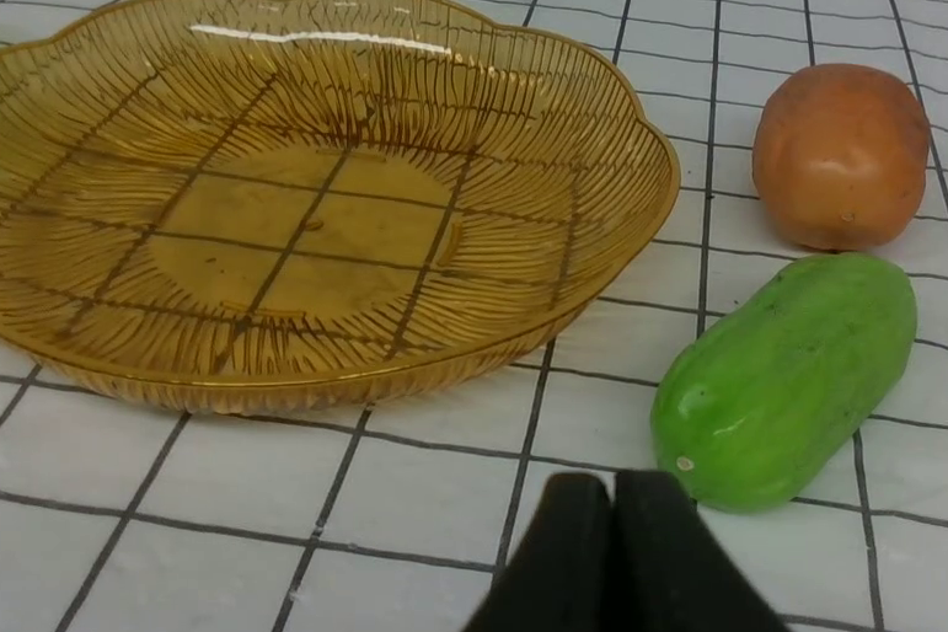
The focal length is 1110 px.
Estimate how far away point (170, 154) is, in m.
0.425
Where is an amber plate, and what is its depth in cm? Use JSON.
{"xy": [276, 204], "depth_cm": 40.7}
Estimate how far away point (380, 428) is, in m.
0.320
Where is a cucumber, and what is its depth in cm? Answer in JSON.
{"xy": [790, 370], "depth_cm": 29.4}
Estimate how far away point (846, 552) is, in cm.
30.0
